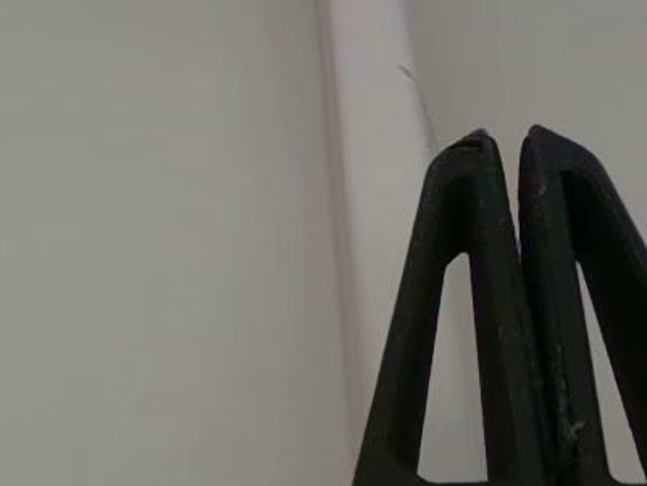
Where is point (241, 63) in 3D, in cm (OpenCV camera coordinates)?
(-2.4, -5.3, 31.4)

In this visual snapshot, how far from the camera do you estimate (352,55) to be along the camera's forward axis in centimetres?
21.1

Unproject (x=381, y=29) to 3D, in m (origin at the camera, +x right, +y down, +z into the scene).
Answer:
(0.012, -0.044, 0.215)

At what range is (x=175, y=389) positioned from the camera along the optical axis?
0.25 m

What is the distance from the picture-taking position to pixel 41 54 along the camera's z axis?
1.079 ft

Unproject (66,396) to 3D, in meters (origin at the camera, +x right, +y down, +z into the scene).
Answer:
(-0.059, 0.036, 0.252)

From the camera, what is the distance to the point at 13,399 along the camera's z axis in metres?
0.25

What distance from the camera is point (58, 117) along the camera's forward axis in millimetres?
310

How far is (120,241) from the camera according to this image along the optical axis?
0.913 ft

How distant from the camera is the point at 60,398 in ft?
0.83

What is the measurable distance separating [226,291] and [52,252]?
0.05m

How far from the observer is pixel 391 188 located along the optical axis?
0.19 meters

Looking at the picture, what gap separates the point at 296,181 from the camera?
0.927ft
